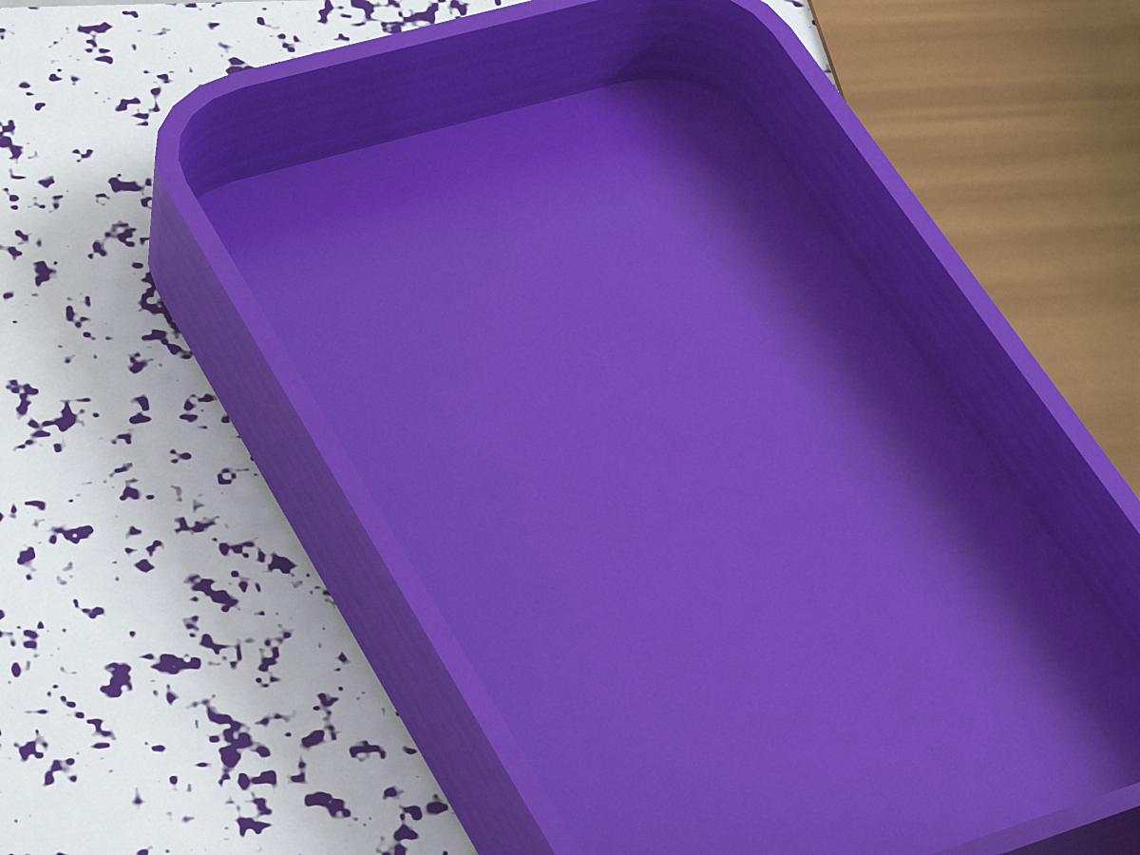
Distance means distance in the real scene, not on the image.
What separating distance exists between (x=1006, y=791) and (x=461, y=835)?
0.298 ft

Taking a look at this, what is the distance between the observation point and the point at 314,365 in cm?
72.7

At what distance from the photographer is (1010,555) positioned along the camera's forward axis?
717 mm

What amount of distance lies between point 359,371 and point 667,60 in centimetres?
9.9

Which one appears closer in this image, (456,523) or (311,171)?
(456,523)

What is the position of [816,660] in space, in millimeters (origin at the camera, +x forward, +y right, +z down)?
(695, 41, 39)

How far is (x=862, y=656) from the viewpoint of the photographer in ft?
2.287

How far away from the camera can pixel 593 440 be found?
28.46 inches

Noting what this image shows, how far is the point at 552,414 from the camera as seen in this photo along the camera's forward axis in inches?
28.58

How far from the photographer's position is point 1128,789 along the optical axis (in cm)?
65.5

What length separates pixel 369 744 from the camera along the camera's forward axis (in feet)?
2.225

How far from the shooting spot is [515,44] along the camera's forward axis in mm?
764

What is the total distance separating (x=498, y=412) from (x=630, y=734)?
0.073m

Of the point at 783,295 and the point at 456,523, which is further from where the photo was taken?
the point at 783,295

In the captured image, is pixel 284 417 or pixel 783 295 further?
pixel 783 295

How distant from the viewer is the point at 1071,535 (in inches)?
28.07

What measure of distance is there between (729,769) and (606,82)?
16.2cm

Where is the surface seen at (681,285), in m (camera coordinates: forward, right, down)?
(0.751, 0.020, -0.026)

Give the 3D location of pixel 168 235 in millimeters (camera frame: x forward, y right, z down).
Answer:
(724, -70, -34)
